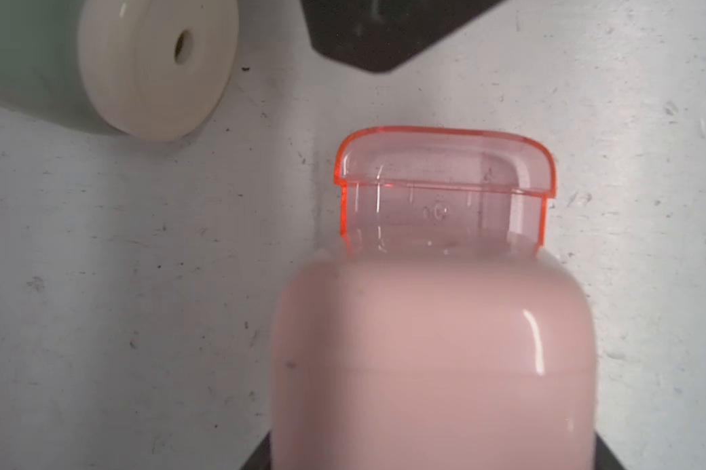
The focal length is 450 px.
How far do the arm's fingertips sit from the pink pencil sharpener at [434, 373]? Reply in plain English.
The straight-line distance between the gripper tips and the pink pencil sharpener at [434, 373] is 0.035 meters.

